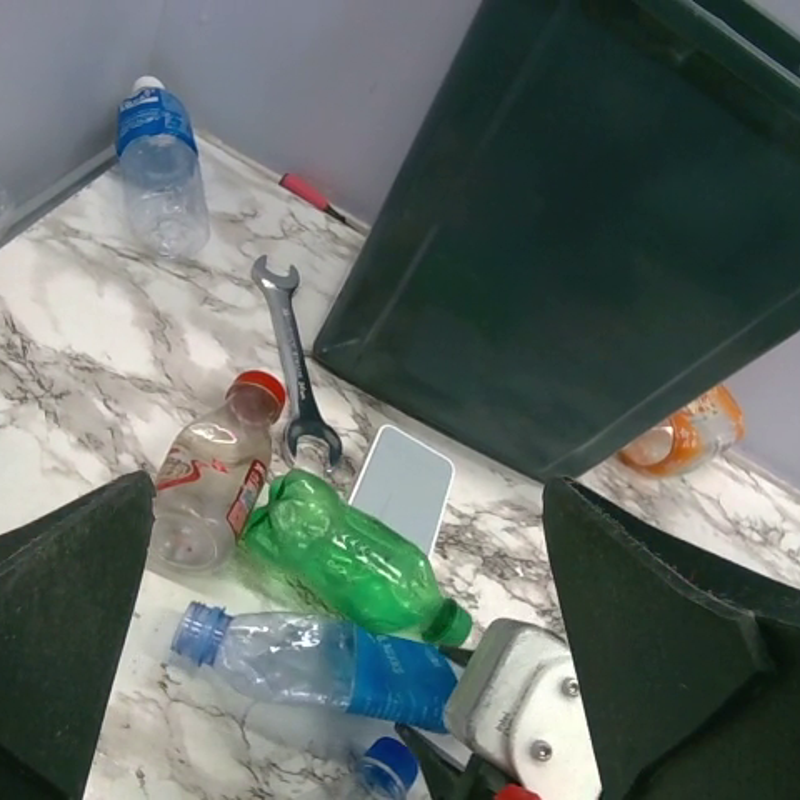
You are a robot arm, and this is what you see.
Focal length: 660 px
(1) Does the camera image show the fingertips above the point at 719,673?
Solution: yep
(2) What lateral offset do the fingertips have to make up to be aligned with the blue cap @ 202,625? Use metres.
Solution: left by 0.086 m
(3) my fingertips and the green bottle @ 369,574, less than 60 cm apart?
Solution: yep
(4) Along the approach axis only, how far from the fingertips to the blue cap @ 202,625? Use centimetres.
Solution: 5.3 cm
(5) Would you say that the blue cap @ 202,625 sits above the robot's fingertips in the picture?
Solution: nope
